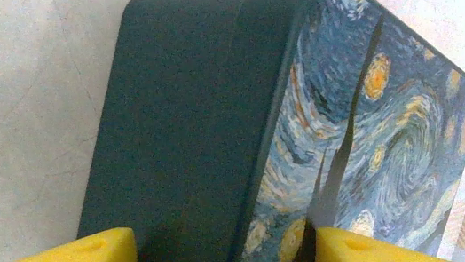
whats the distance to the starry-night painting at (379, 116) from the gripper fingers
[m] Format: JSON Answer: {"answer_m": 0.056}
